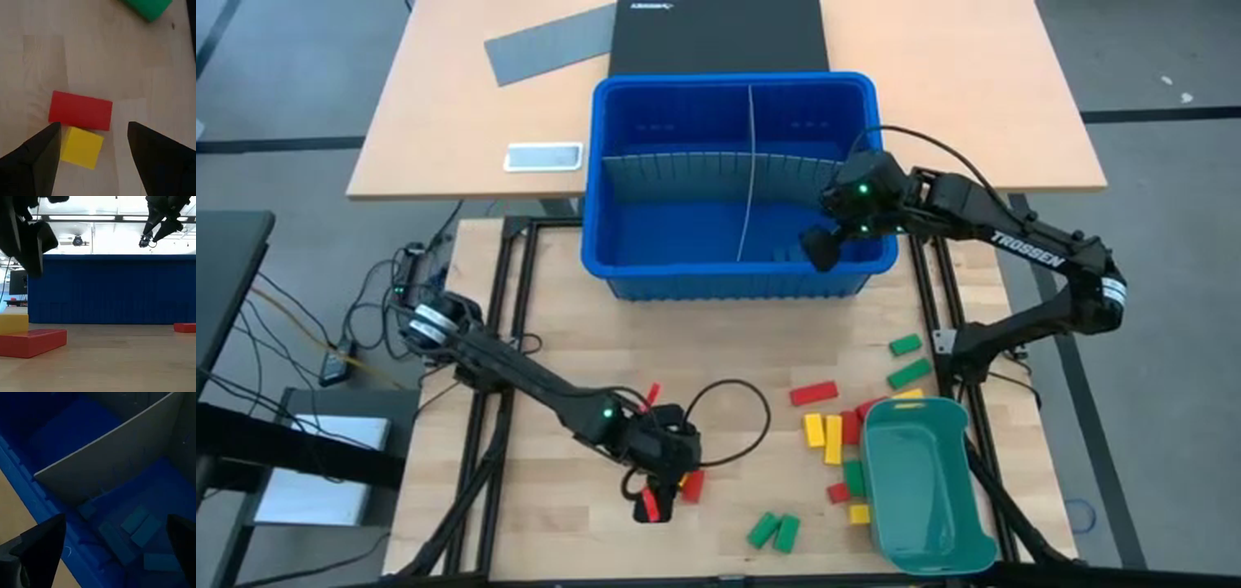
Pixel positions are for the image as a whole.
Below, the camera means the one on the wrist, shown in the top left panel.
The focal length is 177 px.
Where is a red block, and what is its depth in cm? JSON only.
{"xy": [80, 110], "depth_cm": 17.2}
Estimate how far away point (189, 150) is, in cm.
6.9
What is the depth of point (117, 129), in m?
0.192
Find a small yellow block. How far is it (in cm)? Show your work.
Pixel: (81, 147)
Edges: (76, 164), (85, 131)
Size in the image = √((85 − 76)² + (164 − 131)²) = 34 px
True size ≈ 3.0 cm
Distance = focal length × true size / size in the image = 177 × 3.0 / 34 = 15.6 cm
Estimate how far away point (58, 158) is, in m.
0.098
